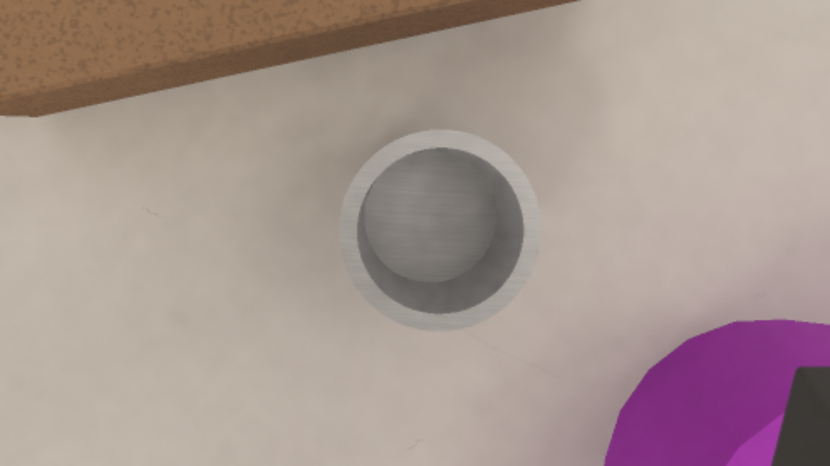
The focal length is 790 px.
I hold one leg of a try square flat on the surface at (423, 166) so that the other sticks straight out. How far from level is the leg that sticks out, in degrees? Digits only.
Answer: 90
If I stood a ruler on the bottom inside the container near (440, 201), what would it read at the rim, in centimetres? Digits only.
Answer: 2
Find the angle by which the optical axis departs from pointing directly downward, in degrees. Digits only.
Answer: 8
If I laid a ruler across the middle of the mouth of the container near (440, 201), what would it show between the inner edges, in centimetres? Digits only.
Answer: 3
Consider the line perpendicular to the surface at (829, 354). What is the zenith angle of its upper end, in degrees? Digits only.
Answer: 90
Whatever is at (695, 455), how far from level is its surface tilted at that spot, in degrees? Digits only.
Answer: 90
